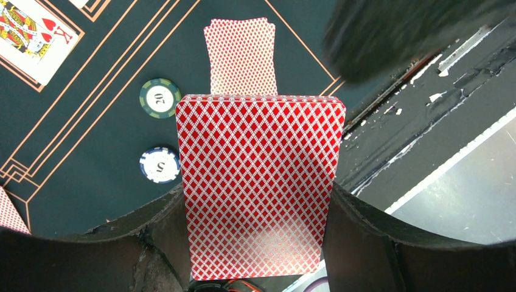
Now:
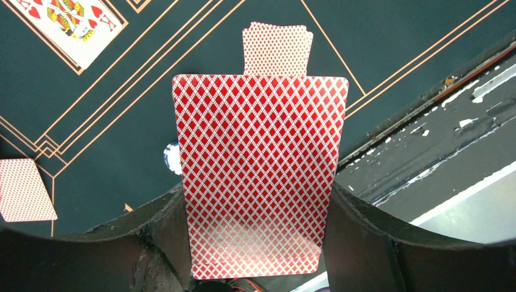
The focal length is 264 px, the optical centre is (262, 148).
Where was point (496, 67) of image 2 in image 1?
[457, 40]
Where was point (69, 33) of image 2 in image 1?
[22, 49]
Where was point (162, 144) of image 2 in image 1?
[137, 154]
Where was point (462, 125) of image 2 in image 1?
[432, 100]
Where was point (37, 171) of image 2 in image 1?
[7, 198]
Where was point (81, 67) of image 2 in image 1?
[40, 84]
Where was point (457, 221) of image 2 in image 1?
[440, 195]
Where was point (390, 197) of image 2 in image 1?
[373, 179]
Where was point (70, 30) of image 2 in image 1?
[24, 46]
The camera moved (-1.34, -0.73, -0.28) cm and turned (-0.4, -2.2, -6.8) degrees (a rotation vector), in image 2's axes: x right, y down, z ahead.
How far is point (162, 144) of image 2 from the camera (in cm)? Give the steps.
In image 1: (137, 154)
Lens distortion: small
Without the rotation = (137, 154) rotated by (0.4, 2.2, 6.8) degrees = (149, 138)
Shift in x = 149 − 162 = -13 px
Pixels from centre = 149 − 262 = -113 px
Depth = (focal length × move right − pixels from centre × move ahead) / shift = (264 × (-1.34) − (-113) × (-0.28)) / (-13) = (-353.76 − 31.64) / (-13) = -385.4 / (-13) = 29.6 cm
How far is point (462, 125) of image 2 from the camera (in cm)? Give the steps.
In image 1: (432, 100)
Lens distortion: small
Without the rotation = (432, 100) rotated by (0.4, 2.2, 6.8) degrees = (452, 118)
Shift in x = 452 − 462 = -10 px
Pixels from centre = 452 − 262 = 190 px
Depth = (focal length × move right − pixels from centre × move ahead) / shift = (264 × (-1.34) − 190 × (-0.28)) / (-10) = (-353.76 − (-53.2)) / (-10) = -300.56 / (-10) = 30.1 cm
